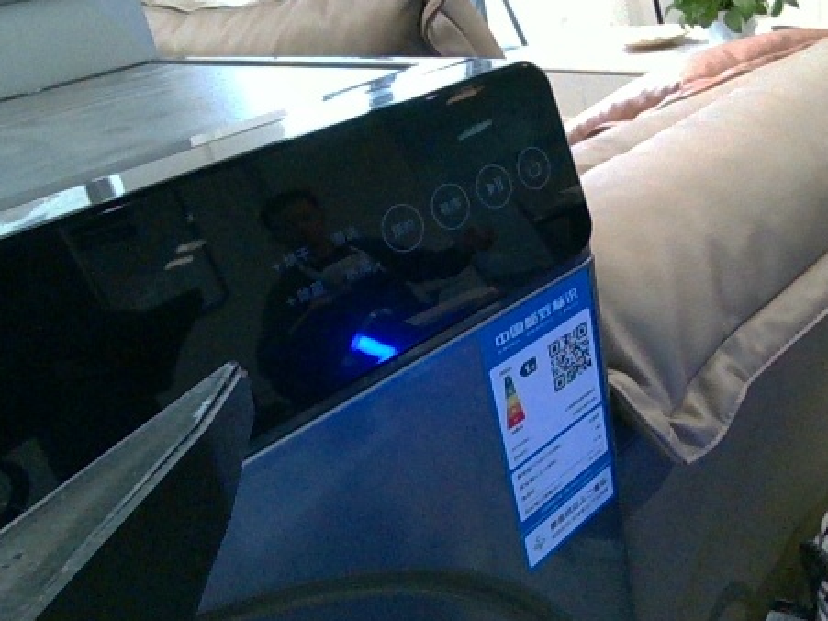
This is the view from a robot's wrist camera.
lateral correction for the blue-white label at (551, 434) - right
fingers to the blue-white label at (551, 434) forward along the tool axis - 179 mm
